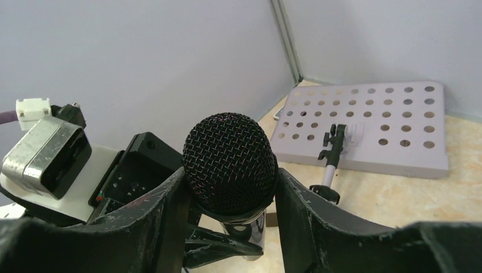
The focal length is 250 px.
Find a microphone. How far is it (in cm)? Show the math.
Position in the image: (229, 164)
Endpoints: (218, 220), (241, 114)
Size in the image = sqrt((241 - 218)^2 + (220 - 114)^2) = 108 px
True size: about 5.4 cm
Depth = focal length * true size / size in the image = 250 * 5.4 / 108 = 12.5 cm
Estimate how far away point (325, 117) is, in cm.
68.4
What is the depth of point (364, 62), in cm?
71.7
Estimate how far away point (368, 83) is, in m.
0.755
